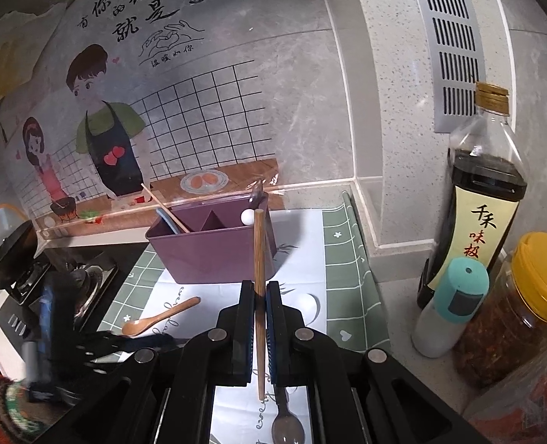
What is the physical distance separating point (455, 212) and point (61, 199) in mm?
1011

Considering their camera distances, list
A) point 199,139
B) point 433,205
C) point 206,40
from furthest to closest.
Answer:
point 199,139, point 206,40, point 433,205

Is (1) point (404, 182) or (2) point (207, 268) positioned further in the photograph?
(2) point (207, 268)

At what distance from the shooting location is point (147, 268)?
0.427m

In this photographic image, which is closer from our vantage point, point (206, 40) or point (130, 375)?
point (130, 375)

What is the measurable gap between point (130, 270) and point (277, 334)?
47.0cm

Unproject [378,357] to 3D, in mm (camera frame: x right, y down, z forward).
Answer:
(34, 42, 61)

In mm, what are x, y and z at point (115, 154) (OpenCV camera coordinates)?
(-384, -168, 471)

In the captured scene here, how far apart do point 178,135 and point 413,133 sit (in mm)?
418

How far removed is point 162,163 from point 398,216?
47.0 centimetres

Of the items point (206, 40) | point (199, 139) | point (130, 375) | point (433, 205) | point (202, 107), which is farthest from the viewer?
point (199, 139)

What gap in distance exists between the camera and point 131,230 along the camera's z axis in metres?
0.584

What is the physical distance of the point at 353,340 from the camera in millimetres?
246

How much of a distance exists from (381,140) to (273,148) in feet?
0.814

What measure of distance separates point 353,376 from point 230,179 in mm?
459

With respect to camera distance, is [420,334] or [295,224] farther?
[295,224]

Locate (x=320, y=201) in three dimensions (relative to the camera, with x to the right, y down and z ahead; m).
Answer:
(0.096, -0.041, 0.473)

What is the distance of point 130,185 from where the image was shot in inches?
20.56

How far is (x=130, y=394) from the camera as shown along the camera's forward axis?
0.041 metres

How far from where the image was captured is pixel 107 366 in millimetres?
142

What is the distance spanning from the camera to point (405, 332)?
236mm

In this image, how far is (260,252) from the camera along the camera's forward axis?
13.4cm

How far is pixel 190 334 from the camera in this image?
0.294 metres
